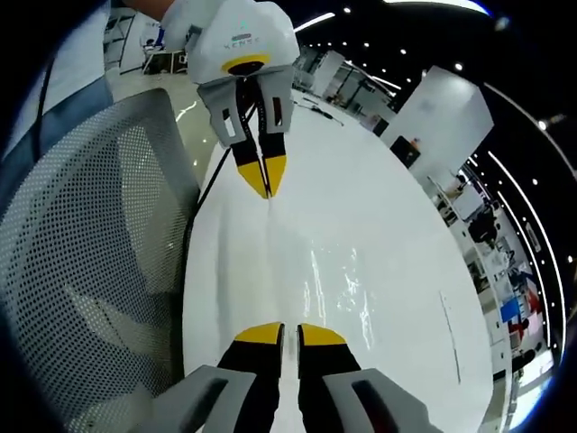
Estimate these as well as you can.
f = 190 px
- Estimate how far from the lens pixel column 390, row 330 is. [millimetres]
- 250 millimetres.
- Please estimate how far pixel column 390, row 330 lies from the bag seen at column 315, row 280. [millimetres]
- 165 millimetres.
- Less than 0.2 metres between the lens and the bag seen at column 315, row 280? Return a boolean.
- False
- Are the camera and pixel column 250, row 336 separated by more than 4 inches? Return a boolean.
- False
